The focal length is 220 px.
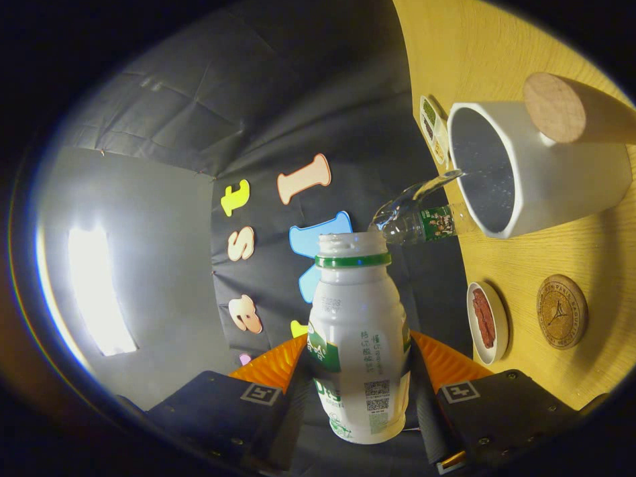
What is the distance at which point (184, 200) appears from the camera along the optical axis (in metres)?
1.33

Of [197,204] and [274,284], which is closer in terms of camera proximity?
[274,284]

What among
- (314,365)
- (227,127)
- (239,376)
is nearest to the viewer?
(239,376)

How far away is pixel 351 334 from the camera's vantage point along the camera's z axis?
0.291 ft

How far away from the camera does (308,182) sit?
901 millimetres

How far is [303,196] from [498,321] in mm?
836

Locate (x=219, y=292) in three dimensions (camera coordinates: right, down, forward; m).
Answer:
(-0.599, 0.345, 1.176)

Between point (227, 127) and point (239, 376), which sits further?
point (227, 127)

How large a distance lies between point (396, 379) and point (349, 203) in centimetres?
75.2

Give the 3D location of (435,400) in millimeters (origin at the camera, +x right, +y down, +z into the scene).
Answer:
(38, 69, 51)

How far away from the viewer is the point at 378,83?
0.63 meters

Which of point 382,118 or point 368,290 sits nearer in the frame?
point 368,290

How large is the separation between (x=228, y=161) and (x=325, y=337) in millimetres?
1271

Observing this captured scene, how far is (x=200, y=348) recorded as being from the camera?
1.35 m

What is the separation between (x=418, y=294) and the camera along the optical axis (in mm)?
626

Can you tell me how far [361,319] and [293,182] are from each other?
92.4 centimetres

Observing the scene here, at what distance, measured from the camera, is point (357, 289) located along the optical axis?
3.73 inches

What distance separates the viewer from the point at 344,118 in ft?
2.58

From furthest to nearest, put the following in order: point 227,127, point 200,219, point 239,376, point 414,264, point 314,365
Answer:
point 200,219 > point 227,127 > point 414,264 > point 314,365 > point 239,376

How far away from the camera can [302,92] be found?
740 millimetres

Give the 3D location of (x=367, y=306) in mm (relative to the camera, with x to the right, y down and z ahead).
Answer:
(21, 35, 91)

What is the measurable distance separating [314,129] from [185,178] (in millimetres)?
1023

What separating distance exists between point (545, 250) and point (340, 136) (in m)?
0.88
